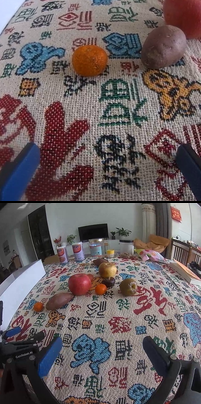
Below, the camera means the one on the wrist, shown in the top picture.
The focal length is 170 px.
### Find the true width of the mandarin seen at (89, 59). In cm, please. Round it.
3 centimetres

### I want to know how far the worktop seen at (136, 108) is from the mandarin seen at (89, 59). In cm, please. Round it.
6 centimetres

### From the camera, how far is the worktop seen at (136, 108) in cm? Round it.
13 centimetres

